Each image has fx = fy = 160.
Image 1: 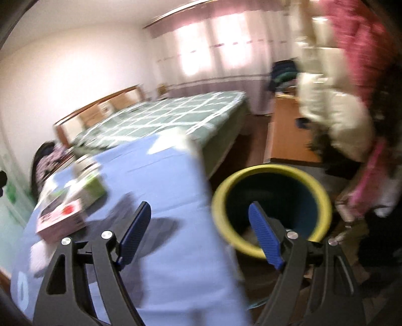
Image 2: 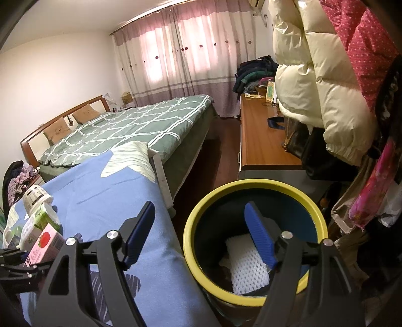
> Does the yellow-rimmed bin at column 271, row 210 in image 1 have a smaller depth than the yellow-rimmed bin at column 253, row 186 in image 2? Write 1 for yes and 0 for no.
0
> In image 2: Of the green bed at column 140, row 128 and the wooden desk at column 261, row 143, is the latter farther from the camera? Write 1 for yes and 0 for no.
0
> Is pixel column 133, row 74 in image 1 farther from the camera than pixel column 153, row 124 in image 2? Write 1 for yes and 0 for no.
1
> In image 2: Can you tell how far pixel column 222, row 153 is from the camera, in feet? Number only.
6
